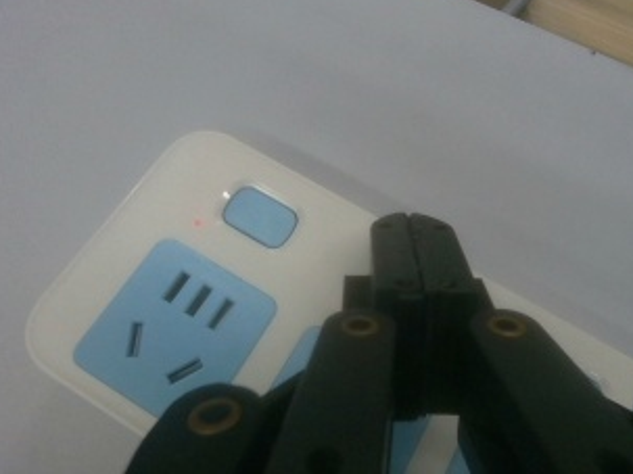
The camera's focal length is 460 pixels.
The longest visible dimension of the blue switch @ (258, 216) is 2 cm.
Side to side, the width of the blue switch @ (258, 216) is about 1 cm.
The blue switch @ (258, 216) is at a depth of 12 cm.
